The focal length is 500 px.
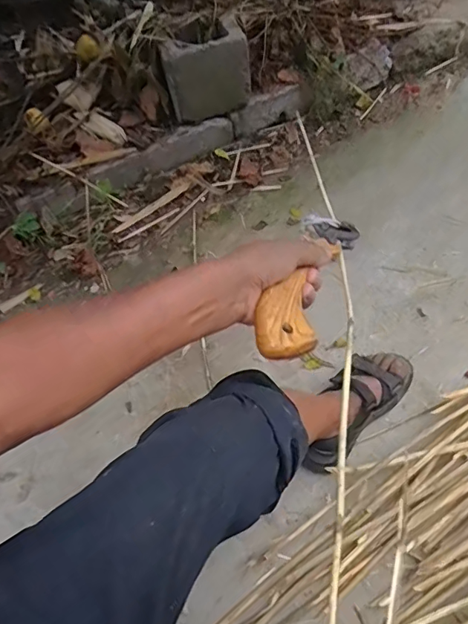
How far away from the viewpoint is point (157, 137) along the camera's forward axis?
1361 millimetres

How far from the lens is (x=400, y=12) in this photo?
157.8 cm

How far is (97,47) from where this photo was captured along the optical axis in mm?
1329

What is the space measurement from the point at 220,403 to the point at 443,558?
0.489 metres

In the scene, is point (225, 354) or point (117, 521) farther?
point (225, 354)

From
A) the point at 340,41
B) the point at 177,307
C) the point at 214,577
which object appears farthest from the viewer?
the point at 340,41

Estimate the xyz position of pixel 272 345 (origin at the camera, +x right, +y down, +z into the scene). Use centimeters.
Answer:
(3.1, 2.7, 40.0)

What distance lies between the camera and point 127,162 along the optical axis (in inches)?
52.29

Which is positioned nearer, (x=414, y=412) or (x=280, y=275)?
(x=280, y=275)

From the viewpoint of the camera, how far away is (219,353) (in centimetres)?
104.4

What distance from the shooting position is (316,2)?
1.509m

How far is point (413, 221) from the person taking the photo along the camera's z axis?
1229 millimetres

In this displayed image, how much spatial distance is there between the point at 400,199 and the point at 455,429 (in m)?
0.655

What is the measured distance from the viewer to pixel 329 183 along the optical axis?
1.342 metres

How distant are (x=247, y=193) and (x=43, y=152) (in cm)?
55.3

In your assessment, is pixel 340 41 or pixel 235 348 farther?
pixel 340 41

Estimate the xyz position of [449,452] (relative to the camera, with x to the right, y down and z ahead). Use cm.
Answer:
(35.4, 23.0, 81.3)

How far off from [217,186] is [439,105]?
0.733 m

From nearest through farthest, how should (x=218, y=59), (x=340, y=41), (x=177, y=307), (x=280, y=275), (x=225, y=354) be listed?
(x=177, y=307) < (x=280, y=275) < (x=225, y=354) < (x=218, y=59) < (x=340, y=41)

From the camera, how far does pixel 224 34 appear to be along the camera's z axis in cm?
127.0

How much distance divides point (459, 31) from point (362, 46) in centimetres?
33.2

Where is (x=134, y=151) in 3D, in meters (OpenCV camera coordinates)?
(-0.269, -0.433, 1.334)

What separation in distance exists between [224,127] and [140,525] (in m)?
1.222
